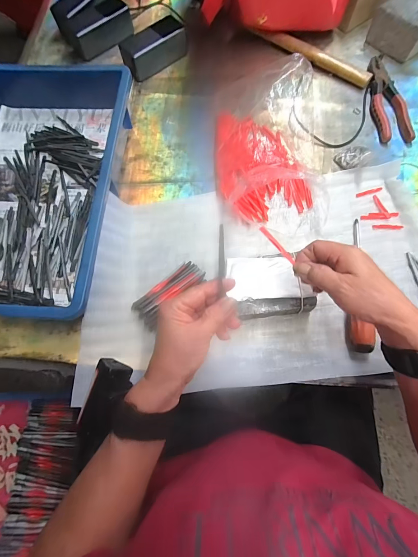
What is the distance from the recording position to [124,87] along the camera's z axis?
0.448 meters

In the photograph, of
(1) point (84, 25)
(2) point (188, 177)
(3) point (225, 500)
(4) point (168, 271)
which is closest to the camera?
(3) point (225, 500)

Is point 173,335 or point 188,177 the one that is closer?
point 173,335

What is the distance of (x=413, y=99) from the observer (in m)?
0.539

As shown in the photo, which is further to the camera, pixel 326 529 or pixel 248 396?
pixel 248 396

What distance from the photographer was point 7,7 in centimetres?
98.5

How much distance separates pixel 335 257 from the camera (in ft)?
0.896

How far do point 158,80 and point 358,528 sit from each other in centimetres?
70.8

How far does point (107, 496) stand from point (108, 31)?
2.526 ft

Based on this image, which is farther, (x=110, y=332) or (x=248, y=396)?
(x=248, y=396)

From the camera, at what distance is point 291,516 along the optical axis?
20.6 centimetres

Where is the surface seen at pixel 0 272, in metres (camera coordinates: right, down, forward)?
(-0.318, -0.009, 0.432)

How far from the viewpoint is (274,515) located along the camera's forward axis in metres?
0.207

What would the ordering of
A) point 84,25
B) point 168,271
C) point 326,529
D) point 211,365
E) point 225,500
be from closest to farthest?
1. point 326,529
2. point 225,500
3. point 211,365
4. point 168,271
5. point 84,25

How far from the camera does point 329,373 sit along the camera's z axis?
36.9 centimetres

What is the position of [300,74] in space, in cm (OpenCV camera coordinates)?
(14.4, -32.1, 44.6)

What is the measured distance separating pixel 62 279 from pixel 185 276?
0.188 metres

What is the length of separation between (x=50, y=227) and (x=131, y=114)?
261 millimetres

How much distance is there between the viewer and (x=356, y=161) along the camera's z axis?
469mm

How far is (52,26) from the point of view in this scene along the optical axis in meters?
0.614

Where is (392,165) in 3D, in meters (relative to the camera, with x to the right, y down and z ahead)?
(0.297, -0.182, 0.457)

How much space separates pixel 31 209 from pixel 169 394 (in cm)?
39.7

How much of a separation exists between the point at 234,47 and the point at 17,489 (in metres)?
0.936
